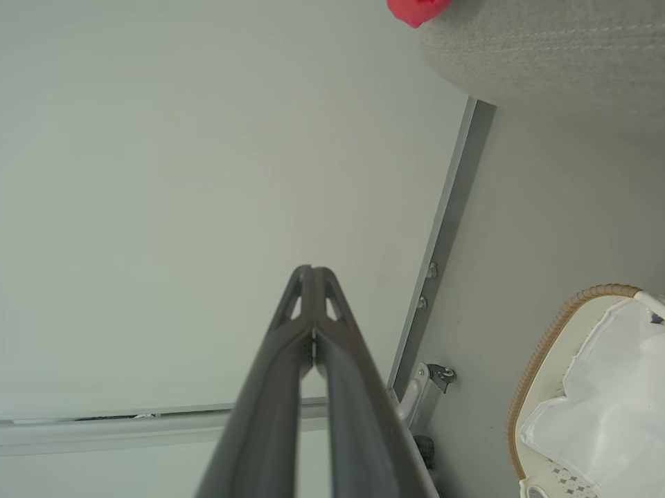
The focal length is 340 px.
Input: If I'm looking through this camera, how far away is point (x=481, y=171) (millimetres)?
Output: Somewhere near 798 mm.
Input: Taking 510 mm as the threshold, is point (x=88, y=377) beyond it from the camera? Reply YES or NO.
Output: YES
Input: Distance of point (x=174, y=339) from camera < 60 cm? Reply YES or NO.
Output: NO
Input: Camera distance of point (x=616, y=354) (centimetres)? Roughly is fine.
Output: 38 cm.
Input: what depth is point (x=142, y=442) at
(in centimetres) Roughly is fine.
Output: It's roughly 80 cm from the lens.
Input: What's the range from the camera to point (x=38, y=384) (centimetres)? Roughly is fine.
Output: Roughly 76 cm.
